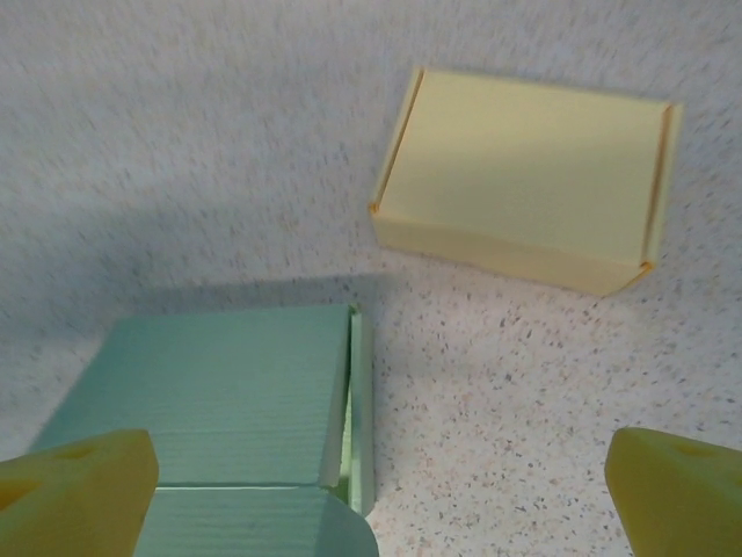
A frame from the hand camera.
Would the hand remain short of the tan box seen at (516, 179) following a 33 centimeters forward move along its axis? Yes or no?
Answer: No.
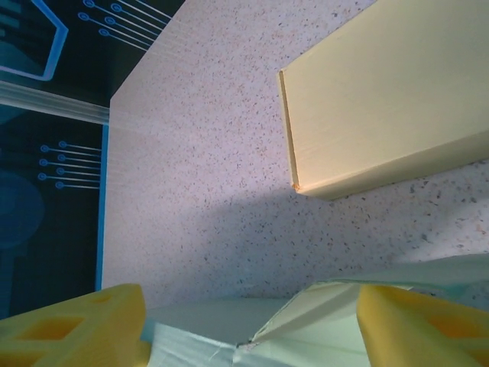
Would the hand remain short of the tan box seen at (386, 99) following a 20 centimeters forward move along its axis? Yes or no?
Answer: No.
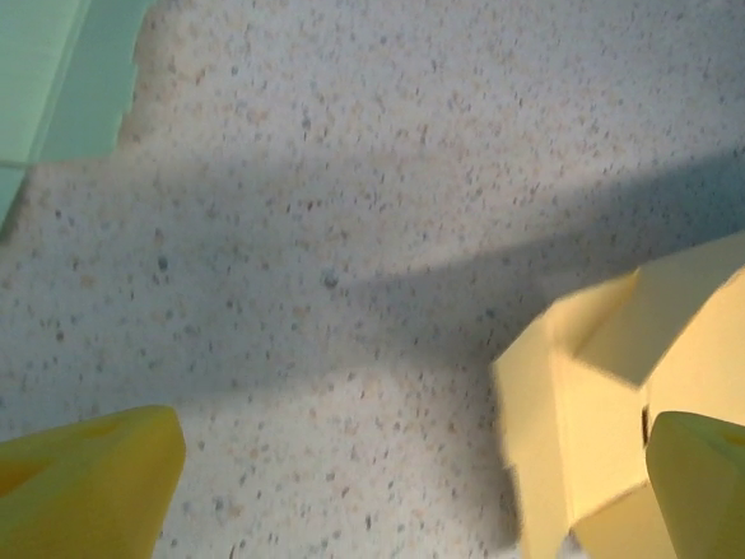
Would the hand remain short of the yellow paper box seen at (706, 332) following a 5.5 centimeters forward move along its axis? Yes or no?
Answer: Yes.
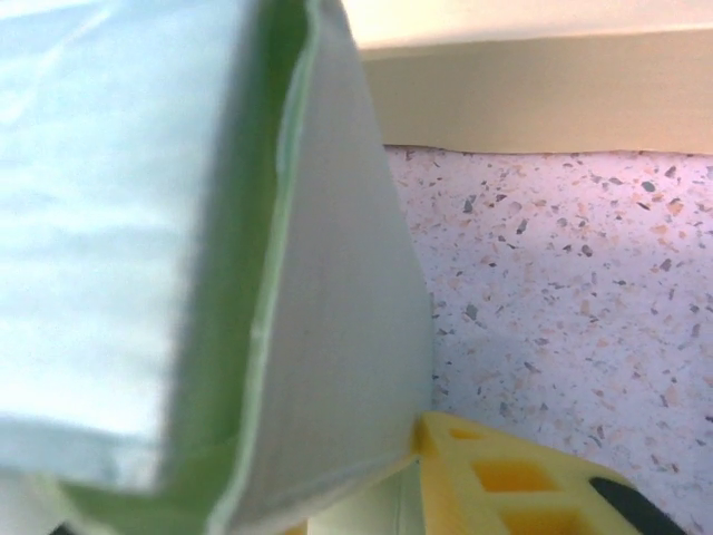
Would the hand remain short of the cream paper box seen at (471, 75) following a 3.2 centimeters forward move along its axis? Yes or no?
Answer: Yes.
